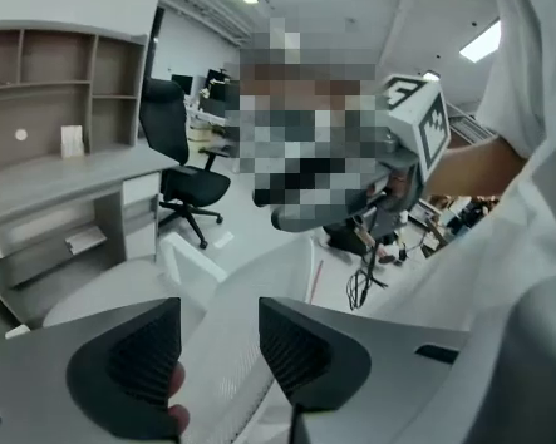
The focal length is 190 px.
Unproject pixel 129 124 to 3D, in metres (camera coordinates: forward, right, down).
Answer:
(0.733, -0.777, -0.532)

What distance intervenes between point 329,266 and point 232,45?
5775 millimetres

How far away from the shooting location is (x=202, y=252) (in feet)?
4.432

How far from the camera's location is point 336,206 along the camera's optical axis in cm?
14.5

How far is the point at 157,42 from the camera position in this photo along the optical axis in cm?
213.5

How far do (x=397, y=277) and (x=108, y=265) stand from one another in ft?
8.887

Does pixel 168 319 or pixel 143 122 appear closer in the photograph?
pixel 168 319

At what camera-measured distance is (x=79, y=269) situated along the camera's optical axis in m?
0.744

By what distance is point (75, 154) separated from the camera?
493 mm

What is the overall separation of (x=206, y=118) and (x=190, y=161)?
0.781 m

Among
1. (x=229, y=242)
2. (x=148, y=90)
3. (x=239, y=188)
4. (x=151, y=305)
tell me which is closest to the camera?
(x=151, y=305)

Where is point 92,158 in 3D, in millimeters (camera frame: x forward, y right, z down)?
(542, -798, -273)

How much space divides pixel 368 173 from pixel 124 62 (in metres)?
1.191

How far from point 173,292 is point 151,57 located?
4225 millimetres

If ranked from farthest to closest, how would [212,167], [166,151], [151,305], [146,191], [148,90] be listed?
[212,167]
[166,151]
[148,90]
[146,191]
[151,305]

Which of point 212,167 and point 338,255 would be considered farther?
point 212,167

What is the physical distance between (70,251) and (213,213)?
116.7cm

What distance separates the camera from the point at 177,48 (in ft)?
8.486

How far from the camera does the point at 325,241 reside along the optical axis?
2.077 metres

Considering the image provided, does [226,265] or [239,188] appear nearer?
[226,265]

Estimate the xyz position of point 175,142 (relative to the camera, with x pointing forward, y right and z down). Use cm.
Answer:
(122.0, -76.8, -61.7)

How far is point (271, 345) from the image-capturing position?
0.301 ft

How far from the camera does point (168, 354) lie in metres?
0.071
